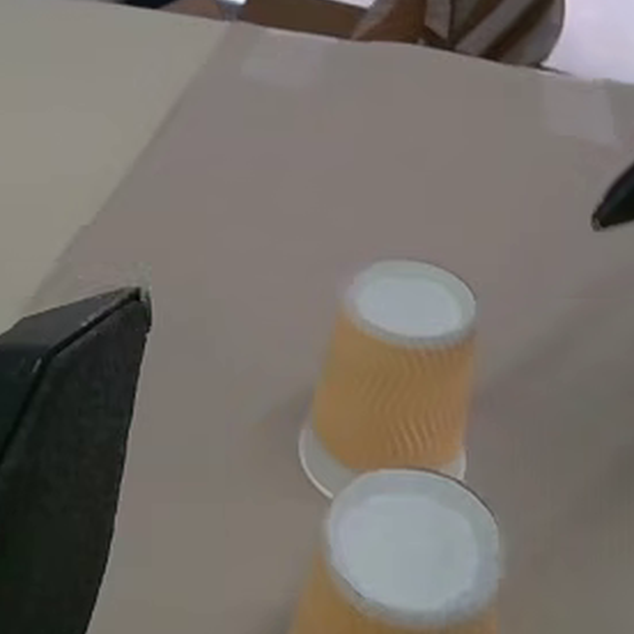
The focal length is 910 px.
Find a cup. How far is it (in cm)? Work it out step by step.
Location: (389, 410)
Edge pixels: (323, 374), (470, 386)
Apparent size = sqrt((470 - 323)^2 + (386 - 374)^2) = 147 px
Physical size ≈ 5.7 cm
Distance = focal length * physical size / apparent size = 910 * 5.7 / 147 = 35.3 cm
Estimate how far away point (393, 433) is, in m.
0.35
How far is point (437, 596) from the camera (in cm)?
24.3
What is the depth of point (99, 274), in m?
0.48
